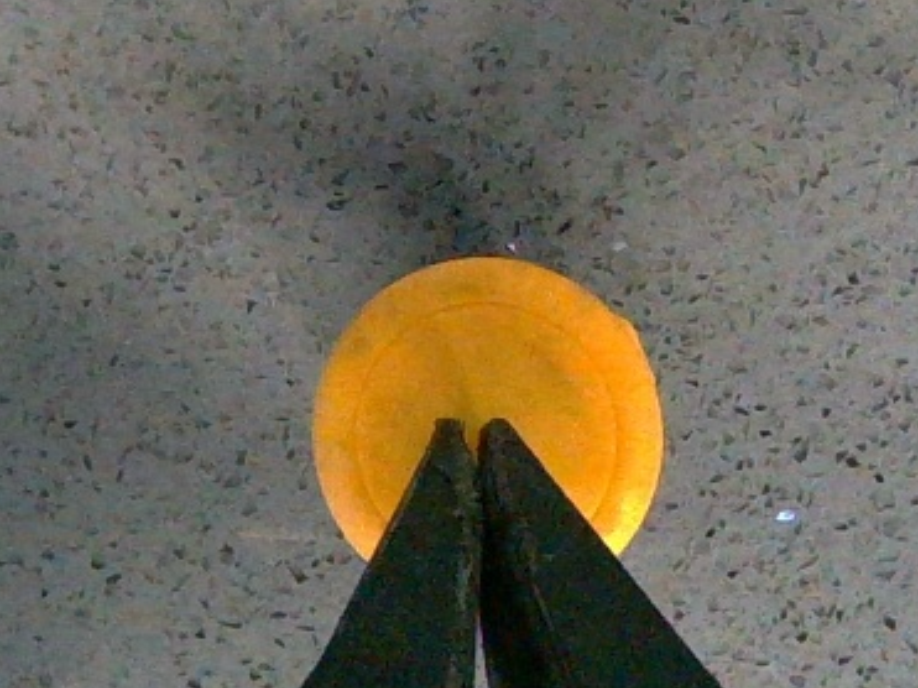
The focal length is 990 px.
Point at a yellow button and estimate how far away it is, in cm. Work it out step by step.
Pixel: (473, 342)
Opposite edges: (314, 410), (658, 403)
Span in pixels = √((658 − 314)² + (410 − 403)²) = 344 px
Real span ≈ 3.7 cm
Depth = focal length × real span ÷ span in pixels = 990 × 3.7 ÷ 344 = 10.6 cm
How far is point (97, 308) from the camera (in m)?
0.183
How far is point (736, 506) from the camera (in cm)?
17.2
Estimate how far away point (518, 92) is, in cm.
18.3
